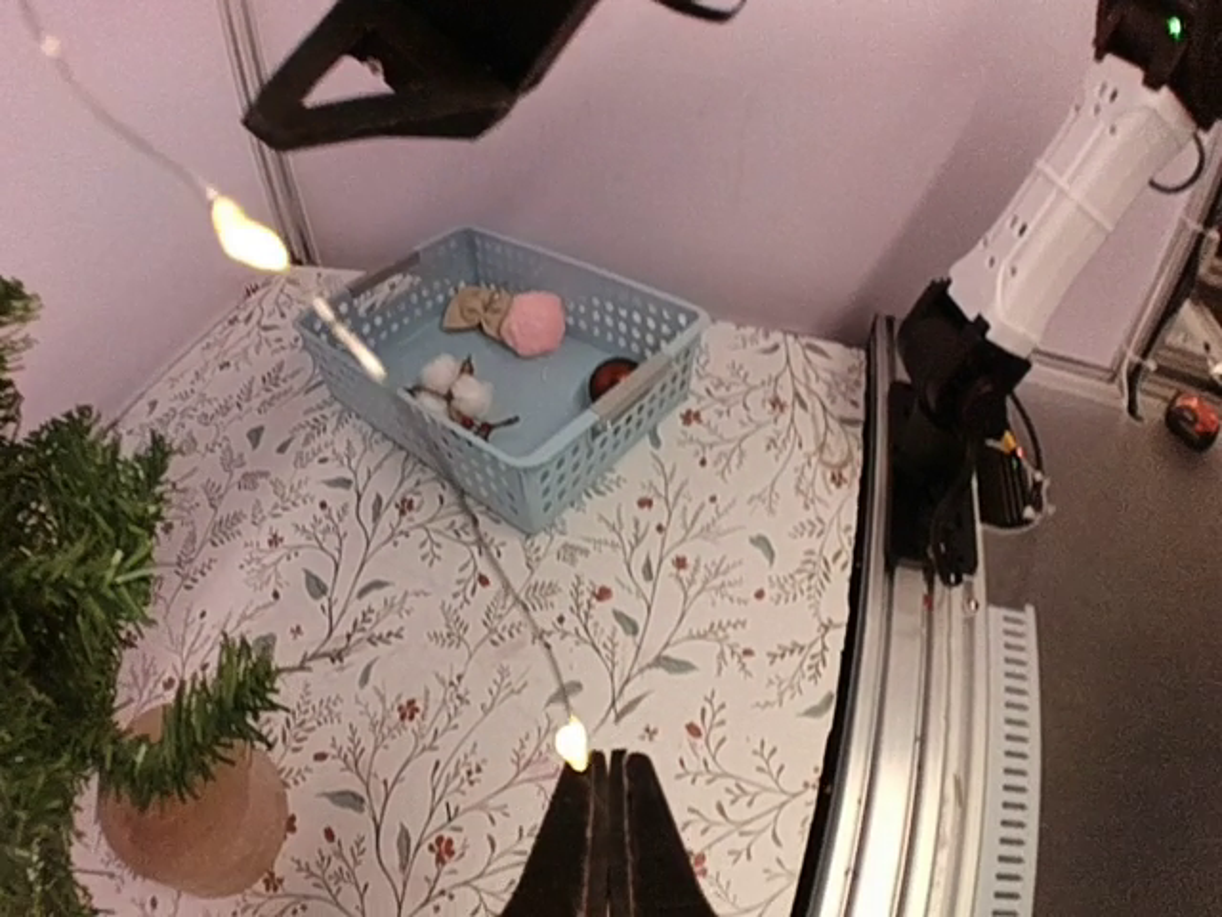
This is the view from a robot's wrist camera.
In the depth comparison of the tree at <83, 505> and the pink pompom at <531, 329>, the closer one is the tree.
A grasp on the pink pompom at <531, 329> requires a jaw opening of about 5.5 centimetres.
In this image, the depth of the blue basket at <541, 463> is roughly 38.1 centimetres.
